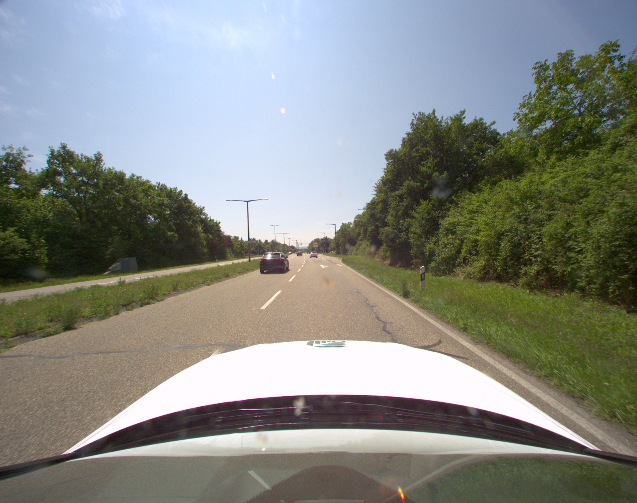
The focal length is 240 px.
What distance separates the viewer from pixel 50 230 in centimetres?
2070

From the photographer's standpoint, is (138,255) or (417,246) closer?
(417,246)

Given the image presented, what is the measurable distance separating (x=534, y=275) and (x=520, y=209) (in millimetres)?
3602

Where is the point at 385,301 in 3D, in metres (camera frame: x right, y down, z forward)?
(1.80, 1.47, 6.87)

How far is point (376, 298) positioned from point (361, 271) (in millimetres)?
8861

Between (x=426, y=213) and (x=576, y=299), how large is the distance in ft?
38.9

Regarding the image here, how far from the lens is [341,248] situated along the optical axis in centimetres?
7956

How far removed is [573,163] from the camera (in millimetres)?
5352

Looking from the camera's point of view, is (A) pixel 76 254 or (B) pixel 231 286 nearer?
(B) pixel 231 286

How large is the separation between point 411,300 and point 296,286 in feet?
17.0

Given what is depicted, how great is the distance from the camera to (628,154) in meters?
4.92

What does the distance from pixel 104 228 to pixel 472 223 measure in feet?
120

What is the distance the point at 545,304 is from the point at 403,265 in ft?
49.1

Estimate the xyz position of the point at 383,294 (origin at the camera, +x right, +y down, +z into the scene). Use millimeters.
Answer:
(2000, 1464, 7881)

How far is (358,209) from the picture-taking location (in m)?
32.7

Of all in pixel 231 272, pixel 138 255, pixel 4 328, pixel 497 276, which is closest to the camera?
pixel 4 328

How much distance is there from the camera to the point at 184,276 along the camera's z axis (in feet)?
46.7

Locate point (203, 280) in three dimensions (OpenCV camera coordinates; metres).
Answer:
(-5.84, 1.47, 11.60)

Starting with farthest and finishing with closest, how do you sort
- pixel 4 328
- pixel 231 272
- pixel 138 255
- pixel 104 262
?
pixel 138 255, pixel 104 262, pixel 231 272, pixel 4 328

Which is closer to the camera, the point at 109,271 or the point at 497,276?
the point at 497,276

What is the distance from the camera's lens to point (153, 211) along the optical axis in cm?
3335

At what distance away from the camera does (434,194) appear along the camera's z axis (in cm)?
1754

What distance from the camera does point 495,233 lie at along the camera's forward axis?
32.3 ft
